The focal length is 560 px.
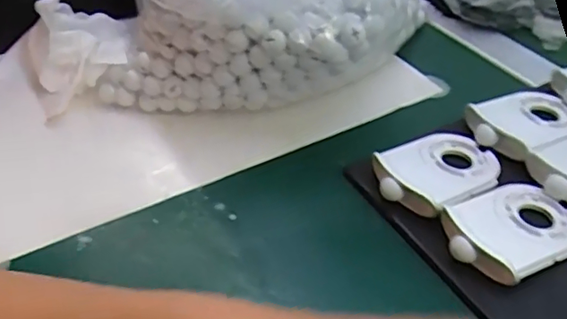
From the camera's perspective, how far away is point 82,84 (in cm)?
45.3

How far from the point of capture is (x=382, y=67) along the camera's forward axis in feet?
1.627

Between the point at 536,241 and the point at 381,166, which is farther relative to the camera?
the point at 381,166

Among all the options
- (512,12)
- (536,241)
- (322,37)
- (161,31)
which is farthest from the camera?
(512,12)

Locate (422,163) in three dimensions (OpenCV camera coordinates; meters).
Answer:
(0.095, 0.003, 0.393)

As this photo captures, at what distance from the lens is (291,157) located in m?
0.422

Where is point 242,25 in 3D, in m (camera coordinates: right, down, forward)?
(-0.028, -0.091, 0.380)

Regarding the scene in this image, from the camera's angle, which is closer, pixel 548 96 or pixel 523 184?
pixel 523 184

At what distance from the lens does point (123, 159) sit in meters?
0.485

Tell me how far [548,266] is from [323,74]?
7.51 inches

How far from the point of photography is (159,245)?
0.360 m

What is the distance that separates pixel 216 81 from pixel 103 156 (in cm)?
14.4

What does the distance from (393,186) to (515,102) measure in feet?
0.489

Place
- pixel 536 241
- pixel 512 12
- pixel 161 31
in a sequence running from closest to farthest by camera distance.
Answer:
pixel 536 241, pixel 161 31, pixel 512 12

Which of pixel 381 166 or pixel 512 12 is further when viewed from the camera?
pixel 512 12

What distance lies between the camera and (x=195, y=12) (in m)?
0.392

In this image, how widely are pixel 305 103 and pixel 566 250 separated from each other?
21.2 centimetres

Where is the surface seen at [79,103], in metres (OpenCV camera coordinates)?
(-0.174, -0.048, 0.466)

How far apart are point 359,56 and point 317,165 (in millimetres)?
85

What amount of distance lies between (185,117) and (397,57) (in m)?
0.196

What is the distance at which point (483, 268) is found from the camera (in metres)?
0.331

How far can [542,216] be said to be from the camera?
0.366m

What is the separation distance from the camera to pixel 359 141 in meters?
0.443
